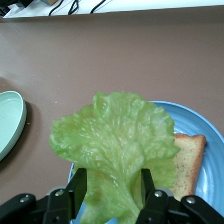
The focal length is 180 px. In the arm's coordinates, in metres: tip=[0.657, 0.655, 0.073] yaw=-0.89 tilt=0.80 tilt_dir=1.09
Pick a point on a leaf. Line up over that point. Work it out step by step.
Leaf: pixel (115, 135)
Spot straight below the gripper: (114, 178)
Error right in the image ≈ 0.013 m
Error up in the image ≈ 0.028 m
Image right, in the arm's axes = (cos(yaw), sin(yaw)) = (cos(-0.89), sin(-0.89)) = (0.629, -0.777)
Image up, in the arm's axes = (-sin(yaw), cos(yaw)) = (0.777, 0.629)
Move = error right × image right + error up × image up = 0.013 × (0.629, -0.777) + 0.028 × (0.777, 0.629) = (0.030, 0.008) m
Target = tip + move = (0.657, 0.655) + (0.030, 0.008) = (0.687, 0.663) m
Length of the move = √(0.030² + 0.008²) = 0.031 m
Lined up to begin with (within 0.02 m)? 0.031 ≥ 0.02, so no
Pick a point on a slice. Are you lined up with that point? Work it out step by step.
Slice: pixel (188, 158)
Spot straight below the gripper: (114, 178)
Error right in the image ≈ 0.065 m
Error up in the image ≈ 0.025 m
Image right, in the arm's axes = (cos(yaw), sin(yaw)) = (cos(-0.89), sin(-0.89)) = (0.629, -0.777)
Image up, in the arm's axes = (-sin(yaw), cos(yaw)) = (0.777, 0.629)
Move = error right × image right + error up × image up = 0.065 × (0.629, -0.777) + 0.025 × (0.777, 0.629) = (0.060, -0.035) m
Target = tip + move = (0.657, 0.655) + (0.060, -0.035) = (0.717, 0.620) m
Length of the move = √(0.060² + (-0.035)²) = 0.069 m
Lined up (within 0.02 m)? 0.069 ≥ 0.02, so no
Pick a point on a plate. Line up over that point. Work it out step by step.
Plate: pixel (218, 167)
Spot straight below the gripper: (114, 178)
Error right in the image ≈ 0.092 m
Error up in the image ≈ 0.015 m
Image right, in the arm's axes = (cos(yaw), sin(yaw)) = (cos(-0.89), sin(-0.89)) = (0.629, -0.777)
Image up, in the arm's axes = (-sin(yaw), cos(yaw)) = (0.777, 0.629)
Move = error right × image right + error up × image up = 0.092 × (0.629, -0.777) + 0.015 × (0.777, 0.629) = (0.070, -0.062) m
Target = tip + move = (0.657, 0.655) + (0.070, -0.062) = (0.727, 0.593) m
Length of the move = √(0.070² + (-0.062)²) = 0.094 m
Lined up to begin with (within 0.02 m)? 0.094 ≥ 0.02, so no
